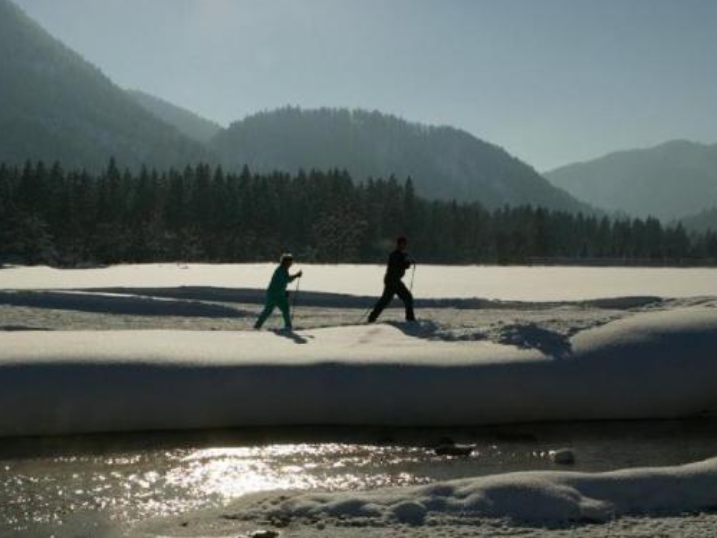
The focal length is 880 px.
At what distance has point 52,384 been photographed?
1092cm

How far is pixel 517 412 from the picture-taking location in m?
12.0

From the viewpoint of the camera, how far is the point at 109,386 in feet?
36.3

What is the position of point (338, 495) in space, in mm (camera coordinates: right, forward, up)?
(-188, 7609, -2014)

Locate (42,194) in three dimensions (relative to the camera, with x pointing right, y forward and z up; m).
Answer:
(-27.74, 75.79, 6.30)

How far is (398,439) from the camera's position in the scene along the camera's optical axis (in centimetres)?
1078

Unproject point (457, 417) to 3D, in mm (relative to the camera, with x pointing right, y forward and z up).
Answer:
(1308, 11698, -2021)

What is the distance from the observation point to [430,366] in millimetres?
12141

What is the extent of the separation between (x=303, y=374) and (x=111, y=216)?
68663mm

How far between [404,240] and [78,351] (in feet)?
21.2

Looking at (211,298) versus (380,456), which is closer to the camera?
(380,456)

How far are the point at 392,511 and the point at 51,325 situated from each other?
41.3ft

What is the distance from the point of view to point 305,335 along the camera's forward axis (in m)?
15.2

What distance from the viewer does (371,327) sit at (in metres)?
15.4

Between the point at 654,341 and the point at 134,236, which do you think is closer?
the point at 654,341

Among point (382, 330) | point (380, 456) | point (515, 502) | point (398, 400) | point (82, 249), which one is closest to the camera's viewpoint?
point (515, 502)

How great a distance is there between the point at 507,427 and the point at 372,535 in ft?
17.2

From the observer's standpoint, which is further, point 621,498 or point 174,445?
point 174,445

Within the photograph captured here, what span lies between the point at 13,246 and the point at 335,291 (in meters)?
52.0

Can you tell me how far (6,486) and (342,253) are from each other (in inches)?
2788

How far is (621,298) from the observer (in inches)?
882

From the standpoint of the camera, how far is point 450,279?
110 feet

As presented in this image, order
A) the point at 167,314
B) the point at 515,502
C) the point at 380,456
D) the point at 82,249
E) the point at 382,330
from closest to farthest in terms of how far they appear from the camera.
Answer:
the point at 515,502
the point at 380,456
the point at 382,330
the point at 167,314
the point at 82,249
